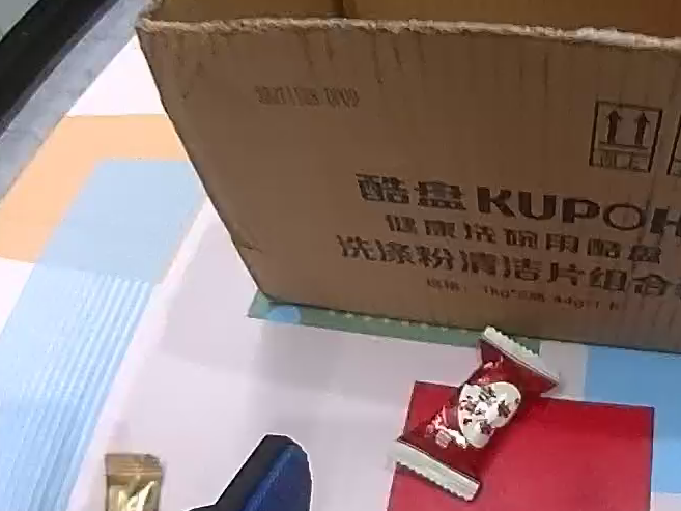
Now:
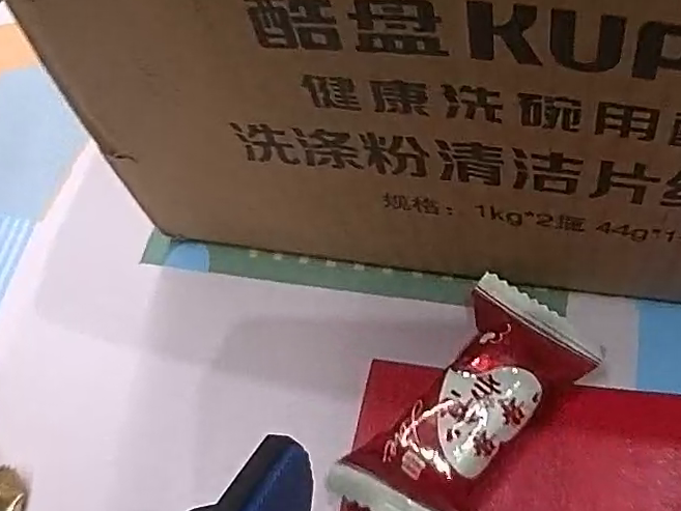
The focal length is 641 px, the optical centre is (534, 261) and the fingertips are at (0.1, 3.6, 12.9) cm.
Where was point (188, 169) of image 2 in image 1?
[298, 258]
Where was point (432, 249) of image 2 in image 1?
[454, 312]
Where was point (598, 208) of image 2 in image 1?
[552, 288]
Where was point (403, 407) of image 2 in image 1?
[435, 407]
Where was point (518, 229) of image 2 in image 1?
[507, 300]
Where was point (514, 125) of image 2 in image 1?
[502, 244]
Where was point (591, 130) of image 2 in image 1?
[543, 247]
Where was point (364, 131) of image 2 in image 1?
[418, 244]
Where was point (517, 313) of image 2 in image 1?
[507, 351]
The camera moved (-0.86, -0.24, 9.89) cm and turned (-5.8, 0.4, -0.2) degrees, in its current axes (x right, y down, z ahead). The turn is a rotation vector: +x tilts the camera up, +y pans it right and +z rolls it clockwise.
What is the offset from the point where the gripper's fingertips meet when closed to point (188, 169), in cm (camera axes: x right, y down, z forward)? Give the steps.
Same point in image 1: (298, 258)
Lens distortion: too large to triangulate
Depth by eye: about 14.5 cm
Right of the camera: about -8.8 cm
Down from the camera: about -2.3 cm
From the fingertips = (right, down, depth) - fingertips = (-8.8, -2.3, 14.5) - (0.1, 3.6, 12.9) = (-8.9, -5.9, 1.6) cm
If I closed now, would that point be between the fingertips? no
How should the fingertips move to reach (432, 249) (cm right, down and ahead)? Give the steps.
Same point in image 1: (454, 312)
Lens distortion: small
With the camera's turn undone = (454, 312) rotated by (5.8, -0.4, 0.2) degrees = (450, 247)
Parallax in x = 450 - 432 = 18 px
Pixels from centre = 450 - 534 = -84 px
Depth = (focal length * move right - pixels from centre * move ahead) / parallax = (641 * (-0.86) - (-84) * 9.89) / 18 = (-551.26 - (-830.76)) / 18 = 279.5 / 18 = 15.5 cm
Right of the camera = (x - centre x) * depth / focal length = (432 - 534) * 15.5 / 641 = -2.5 cm
Down from the camera = (y - centre y) * depth / focal length = (249 - 261) * 15.5 / 641 = -0.3 cm
From the fingertips = (right, down, depth) - fingertips = (-2.5, -0.3, 15.5) - (0.1, 3.6, 12.9) = (-2.6, -3.9, 2.6) cm
If I closed now, would that point be between the fingertips? no
